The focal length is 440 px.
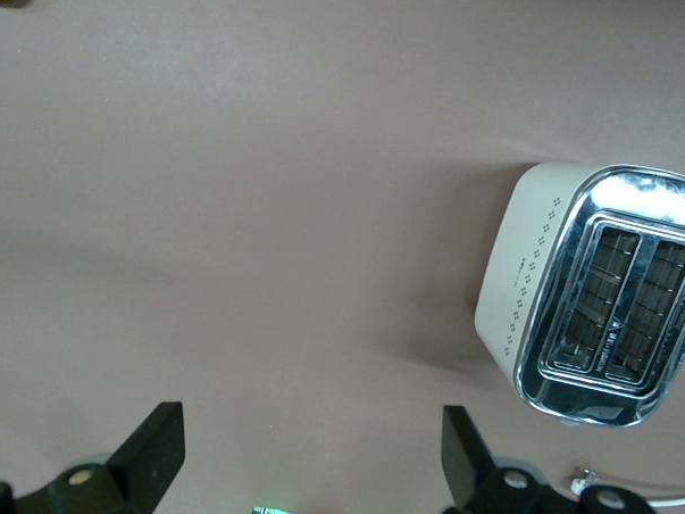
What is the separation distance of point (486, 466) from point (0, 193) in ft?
2.258

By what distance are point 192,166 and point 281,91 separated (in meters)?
0.148

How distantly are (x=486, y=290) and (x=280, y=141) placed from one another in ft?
1.046

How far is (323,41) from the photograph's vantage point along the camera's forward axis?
0.525m

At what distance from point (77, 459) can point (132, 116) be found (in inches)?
20.36

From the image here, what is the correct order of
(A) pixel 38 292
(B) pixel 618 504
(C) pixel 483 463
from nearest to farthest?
(B) pixel 618 504 → (C) pixel 483 463 → (A) pixel 38 292

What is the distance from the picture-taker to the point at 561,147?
54.3cm

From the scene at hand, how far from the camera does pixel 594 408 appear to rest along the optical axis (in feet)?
1.403

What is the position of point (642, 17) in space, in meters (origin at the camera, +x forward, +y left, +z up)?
(0.508, -0.353, 0.282)

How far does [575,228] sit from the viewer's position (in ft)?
1.266

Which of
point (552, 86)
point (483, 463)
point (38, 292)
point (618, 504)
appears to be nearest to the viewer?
point (618, 504)

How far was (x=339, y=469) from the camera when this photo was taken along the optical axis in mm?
654

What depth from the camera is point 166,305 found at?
0.606 m

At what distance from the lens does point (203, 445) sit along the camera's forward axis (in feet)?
2.142

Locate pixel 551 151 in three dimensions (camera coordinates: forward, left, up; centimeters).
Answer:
(54.4, -26.2, 13.2)

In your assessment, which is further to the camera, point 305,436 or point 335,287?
point 305,436

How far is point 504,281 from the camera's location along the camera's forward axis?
0.492 meters

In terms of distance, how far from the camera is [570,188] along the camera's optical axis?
1.305 ft

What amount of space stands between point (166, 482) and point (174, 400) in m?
0.555

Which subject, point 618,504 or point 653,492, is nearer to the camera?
point 618,504

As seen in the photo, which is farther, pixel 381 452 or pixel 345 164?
pixel 381 452

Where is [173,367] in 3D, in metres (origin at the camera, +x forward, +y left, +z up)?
(0.627, 0.241, -0.158)

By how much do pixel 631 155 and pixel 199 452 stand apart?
0.720 m
